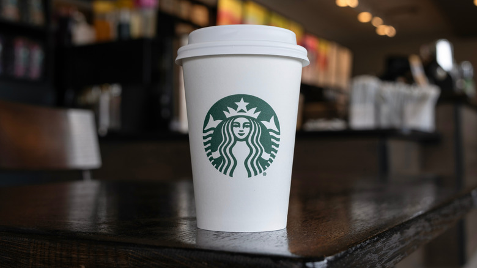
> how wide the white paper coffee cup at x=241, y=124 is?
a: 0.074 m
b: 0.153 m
a: 0.074 m
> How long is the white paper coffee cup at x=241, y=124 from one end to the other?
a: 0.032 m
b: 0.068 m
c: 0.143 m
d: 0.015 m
c: 0.143 m
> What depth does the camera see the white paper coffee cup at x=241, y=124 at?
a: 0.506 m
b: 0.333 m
a: 0.506 m
